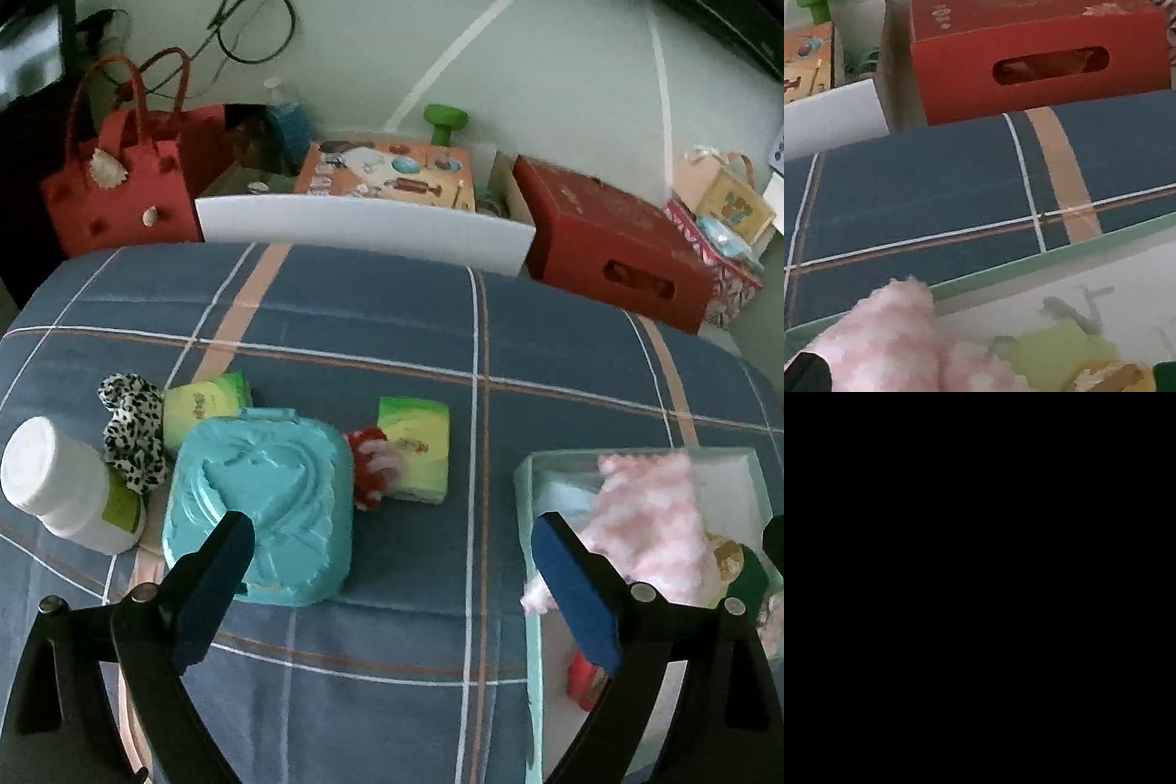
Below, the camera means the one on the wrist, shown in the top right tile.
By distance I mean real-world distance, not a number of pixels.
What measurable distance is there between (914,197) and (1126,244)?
0.178 metres

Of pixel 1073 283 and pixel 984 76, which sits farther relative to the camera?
pixel 984 76

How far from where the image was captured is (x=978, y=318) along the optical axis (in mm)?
262

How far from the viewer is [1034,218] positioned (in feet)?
1.050

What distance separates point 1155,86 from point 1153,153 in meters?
0.226

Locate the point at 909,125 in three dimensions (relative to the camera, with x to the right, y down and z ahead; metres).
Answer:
(-0.092, -0.093, 0.545)

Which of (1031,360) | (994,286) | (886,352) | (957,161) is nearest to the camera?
(886,352)

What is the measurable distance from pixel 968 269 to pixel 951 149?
139mm

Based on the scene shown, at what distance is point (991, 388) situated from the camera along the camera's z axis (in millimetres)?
180

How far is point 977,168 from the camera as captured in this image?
0.370 meters

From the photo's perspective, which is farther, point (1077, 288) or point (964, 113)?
point (964, 113)

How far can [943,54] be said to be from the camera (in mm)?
486

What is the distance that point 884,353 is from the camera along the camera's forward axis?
0.167 metres

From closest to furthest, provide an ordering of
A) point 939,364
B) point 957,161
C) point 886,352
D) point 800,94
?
point 886,352 < point 939,364 < point 957,161 < point 800,94

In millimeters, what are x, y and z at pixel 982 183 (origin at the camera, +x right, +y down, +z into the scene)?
(3, -11, 356)

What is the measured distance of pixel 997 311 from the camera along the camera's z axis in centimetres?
26.3

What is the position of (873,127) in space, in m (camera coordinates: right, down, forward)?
(-0.123, -0.080, 0.474)

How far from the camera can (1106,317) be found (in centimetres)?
25.1

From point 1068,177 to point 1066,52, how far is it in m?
0.233

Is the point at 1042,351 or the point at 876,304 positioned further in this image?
the point at 1042,351

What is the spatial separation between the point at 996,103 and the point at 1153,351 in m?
0.364

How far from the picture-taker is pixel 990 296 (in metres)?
0.267
